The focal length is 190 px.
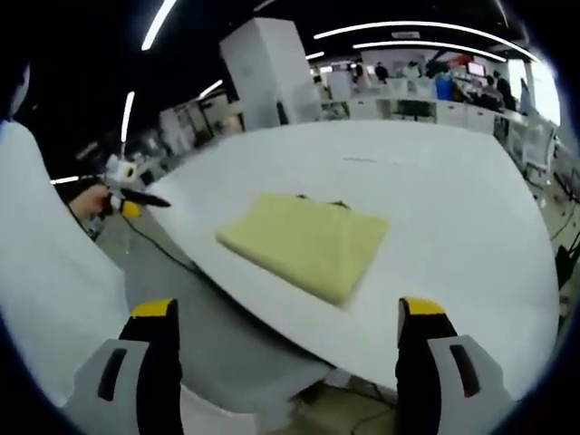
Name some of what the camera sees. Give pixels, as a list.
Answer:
- white table (471, 236)

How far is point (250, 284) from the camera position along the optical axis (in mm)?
349

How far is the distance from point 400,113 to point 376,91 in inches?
27.36

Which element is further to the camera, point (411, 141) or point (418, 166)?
point (411, 141)

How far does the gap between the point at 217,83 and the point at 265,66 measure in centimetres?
259.7

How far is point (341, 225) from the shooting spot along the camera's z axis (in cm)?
38.8

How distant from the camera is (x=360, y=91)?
241.5cm

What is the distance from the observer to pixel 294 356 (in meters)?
0.221

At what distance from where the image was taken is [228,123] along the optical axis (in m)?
4.745

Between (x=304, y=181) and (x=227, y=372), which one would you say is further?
(x=304, y=181)

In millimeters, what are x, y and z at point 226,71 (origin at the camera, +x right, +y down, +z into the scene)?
(-1167, -2791, 2745)

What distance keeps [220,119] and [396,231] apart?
5695 millimetres

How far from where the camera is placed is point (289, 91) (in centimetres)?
256.6

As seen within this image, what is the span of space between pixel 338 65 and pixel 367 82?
1.172m

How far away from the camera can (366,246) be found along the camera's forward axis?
0.322 meters

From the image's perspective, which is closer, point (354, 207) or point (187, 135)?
point (354, 207)

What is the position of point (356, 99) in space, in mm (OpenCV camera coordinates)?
(884, -1514, 2009)

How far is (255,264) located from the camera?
0.386 meters
